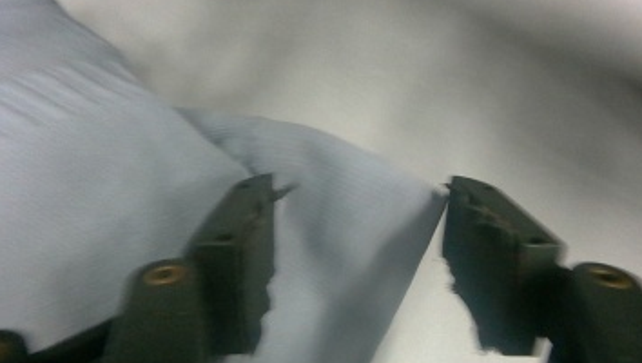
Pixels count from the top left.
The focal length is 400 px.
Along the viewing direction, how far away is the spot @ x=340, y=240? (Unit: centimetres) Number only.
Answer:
13.2
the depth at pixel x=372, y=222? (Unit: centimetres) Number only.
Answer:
13.2
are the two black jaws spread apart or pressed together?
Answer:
spread apart
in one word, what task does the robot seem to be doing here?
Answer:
folding
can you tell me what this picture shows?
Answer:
two black gripper jaws are over some light grey-blue fabric lying on a pale surface.
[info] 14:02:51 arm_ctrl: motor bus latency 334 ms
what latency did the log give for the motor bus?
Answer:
the log gave a motor bus latency of 334 ms.
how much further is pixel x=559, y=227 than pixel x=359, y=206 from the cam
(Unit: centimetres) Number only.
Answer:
2.4
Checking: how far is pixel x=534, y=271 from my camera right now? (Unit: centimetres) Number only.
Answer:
7.0
